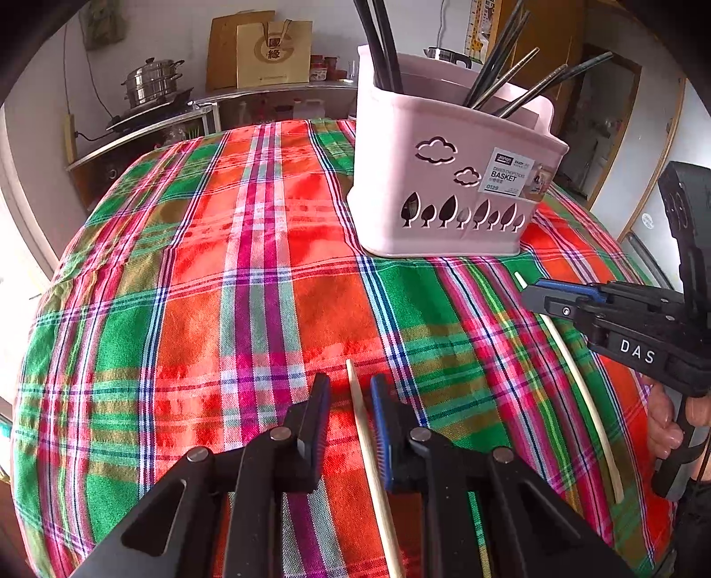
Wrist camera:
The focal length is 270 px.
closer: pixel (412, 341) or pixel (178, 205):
pixel (412, 341)
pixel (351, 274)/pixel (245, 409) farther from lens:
pixel (351, 274)
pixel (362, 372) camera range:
13.2 centimetres
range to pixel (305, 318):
14.7 centimetres
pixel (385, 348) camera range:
14.1 centimetres
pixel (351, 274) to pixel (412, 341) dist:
5.6 centimetres
